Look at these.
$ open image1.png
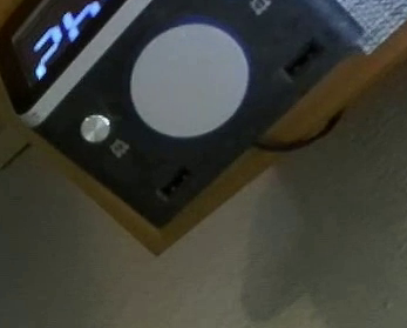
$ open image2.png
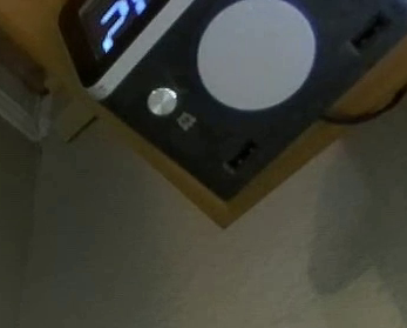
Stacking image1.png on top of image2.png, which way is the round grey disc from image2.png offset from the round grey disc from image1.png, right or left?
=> right
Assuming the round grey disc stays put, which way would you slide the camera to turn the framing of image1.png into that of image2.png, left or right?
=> left
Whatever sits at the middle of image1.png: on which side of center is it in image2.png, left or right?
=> right
